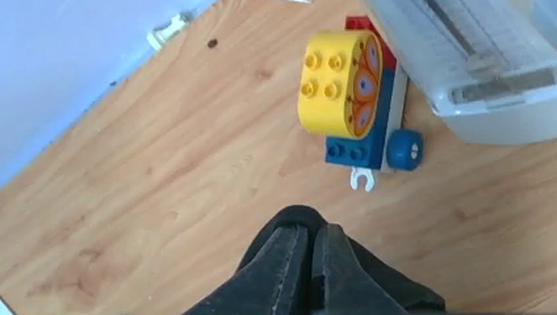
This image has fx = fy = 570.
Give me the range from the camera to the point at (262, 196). 449 millimetres
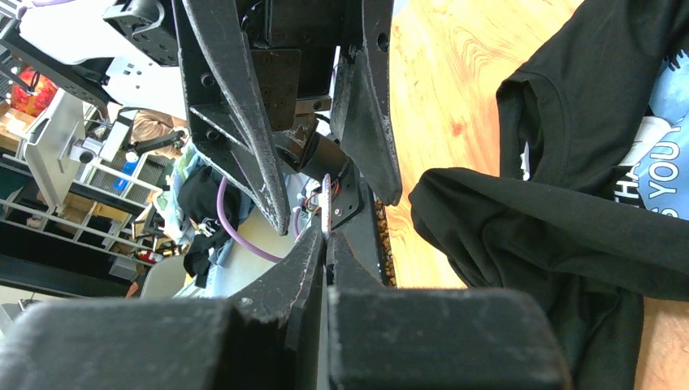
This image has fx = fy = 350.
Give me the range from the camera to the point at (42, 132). 584 millimetres
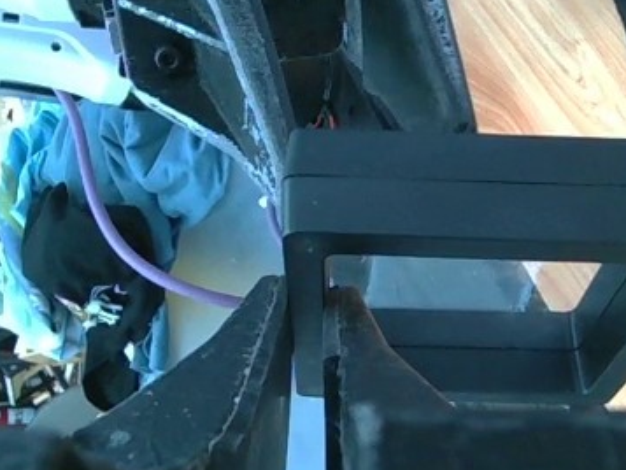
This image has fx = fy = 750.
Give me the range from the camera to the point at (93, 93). 437 millimetres
